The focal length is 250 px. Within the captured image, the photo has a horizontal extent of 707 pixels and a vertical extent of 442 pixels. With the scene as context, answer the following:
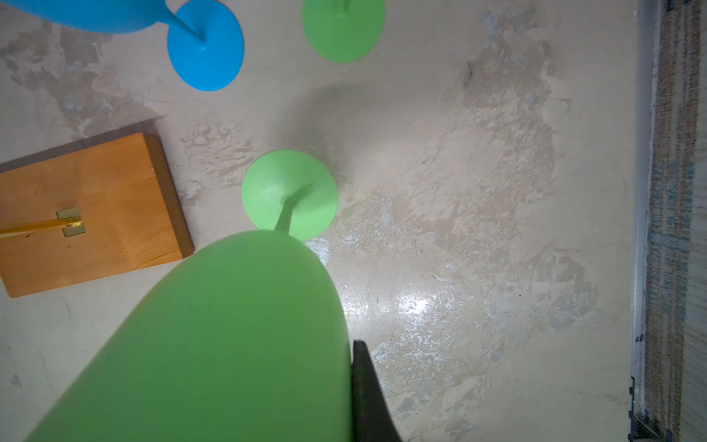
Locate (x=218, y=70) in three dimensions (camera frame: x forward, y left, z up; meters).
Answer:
(0.239, 0.126, 0.133)

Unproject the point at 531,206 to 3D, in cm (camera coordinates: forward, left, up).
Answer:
(24.3, -17.8, 1.0)

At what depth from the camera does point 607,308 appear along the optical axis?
25.5 centimetres

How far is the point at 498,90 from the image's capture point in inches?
9.00

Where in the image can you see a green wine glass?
(229,326)

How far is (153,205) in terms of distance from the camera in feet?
0.808

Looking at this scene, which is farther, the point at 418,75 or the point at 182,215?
the point at 182,215

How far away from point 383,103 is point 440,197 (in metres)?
0.102

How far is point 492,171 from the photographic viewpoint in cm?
24.0

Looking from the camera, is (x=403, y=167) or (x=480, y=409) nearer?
(x=403, y=167)

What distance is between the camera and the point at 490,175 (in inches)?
9.48

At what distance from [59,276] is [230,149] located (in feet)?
0.744

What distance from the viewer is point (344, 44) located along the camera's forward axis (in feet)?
0.751

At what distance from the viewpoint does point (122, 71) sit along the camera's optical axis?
247mm

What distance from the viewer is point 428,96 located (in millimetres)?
233

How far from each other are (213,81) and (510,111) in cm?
28.3

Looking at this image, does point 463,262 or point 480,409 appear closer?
point 463,262

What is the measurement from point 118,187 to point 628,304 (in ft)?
1.718
